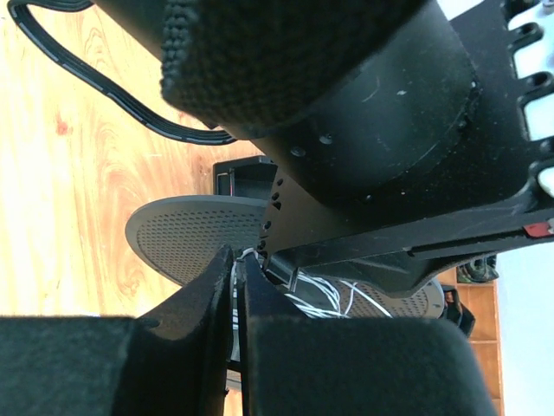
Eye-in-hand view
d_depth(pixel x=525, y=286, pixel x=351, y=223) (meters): 0.486
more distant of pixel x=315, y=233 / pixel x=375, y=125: pixel x=315, y=233
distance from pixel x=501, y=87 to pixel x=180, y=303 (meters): 0.092
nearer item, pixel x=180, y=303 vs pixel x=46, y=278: pixel x=180, y=303
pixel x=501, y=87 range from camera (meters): 0.091
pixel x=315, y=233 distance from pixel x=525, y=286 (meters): 0.612
